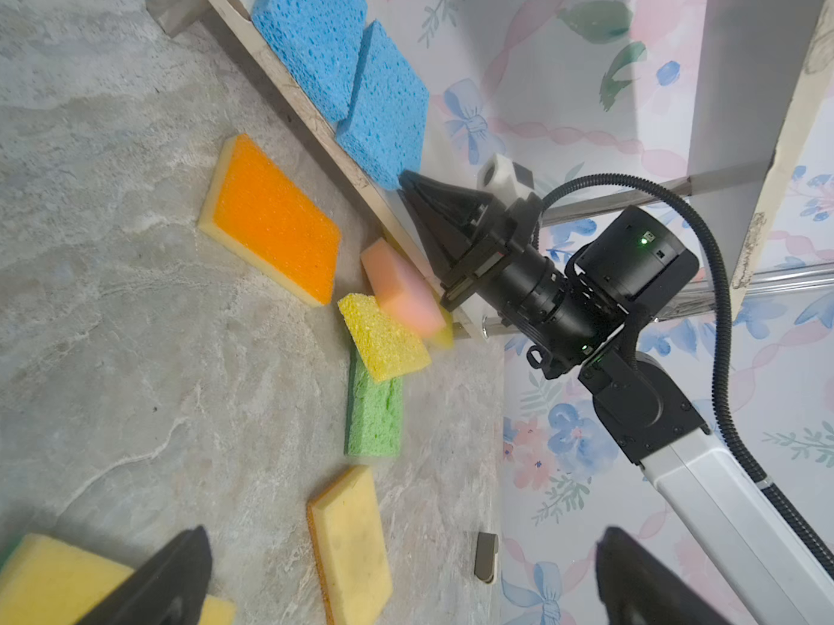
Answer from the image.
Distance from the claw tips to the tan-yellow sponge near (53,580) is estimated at 16.0 cm.
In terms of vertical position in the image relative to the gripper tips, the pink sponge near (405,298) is further up.
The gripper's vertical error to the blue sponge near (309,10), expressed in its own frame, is 13.7 cm up.
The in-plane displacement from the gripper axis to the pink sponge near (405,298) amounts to 0.8 cm right and 7.3 cm down.
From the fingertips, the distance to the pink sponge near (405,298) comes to 31.1 cm.
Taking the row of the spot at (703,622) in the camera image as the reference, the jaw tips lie above it.
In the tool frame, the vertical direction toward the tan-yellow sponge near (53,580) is down.
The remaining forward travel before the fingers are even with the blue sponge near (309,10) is 25.1 cm.
